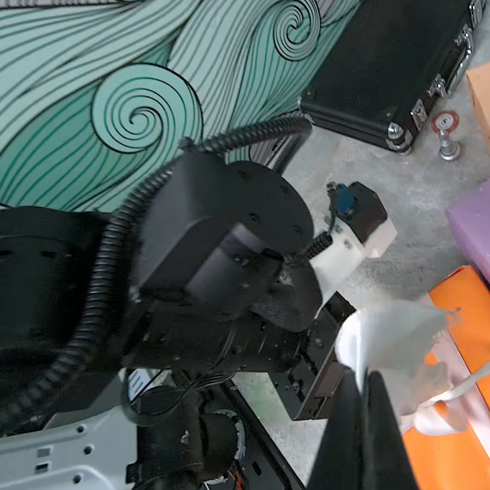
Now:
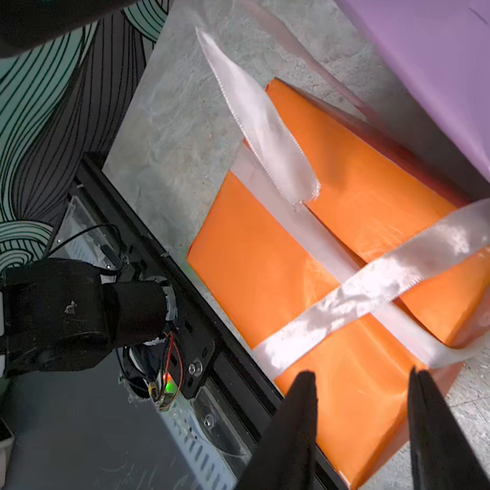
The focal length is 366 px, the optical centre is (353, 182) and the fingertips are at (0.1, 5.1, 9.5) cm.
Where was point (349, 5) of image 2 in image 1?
[474, 246]
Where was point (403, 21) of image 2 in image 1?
out of view
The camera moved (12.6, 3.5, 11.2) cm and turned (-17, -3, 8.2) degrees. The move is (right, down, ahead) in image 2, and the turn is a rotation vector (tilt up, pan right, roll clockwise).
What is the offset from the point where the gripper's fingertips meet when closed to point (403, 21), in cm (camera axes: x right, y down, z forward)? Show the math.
Match in image 1: out of view, so can't triangulate
Depth by eye ≈ 17.5 cm
Right of the camera ≈ 2.4 cm
Down from the camera ≈ -7.2 cm
From the fingertips = (right, down, depth) - fingertips = (2.4, -7.2, 17.5) - (0.1, 5.1, 9.5) = (2.3, -12.3, 8.0) cm
Between the fingers? no
